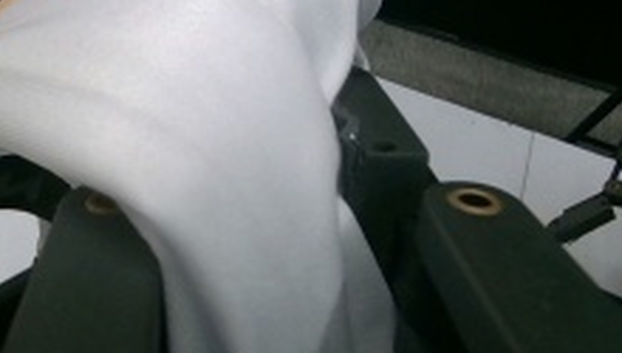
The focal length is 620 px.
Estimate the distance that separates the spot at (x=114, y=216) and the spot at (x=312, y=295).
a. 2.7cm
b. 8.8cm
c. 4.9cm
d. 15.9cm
a. 2.7cm
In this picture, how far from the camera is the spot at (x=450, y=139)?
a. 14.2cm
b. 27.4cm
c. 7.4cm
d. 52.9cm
d. 52.9cm
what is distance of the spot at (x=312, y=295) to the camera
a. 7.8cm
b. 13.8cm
a. 7.8cm
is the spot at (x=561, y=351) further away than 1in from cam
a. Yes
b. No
a. Yes
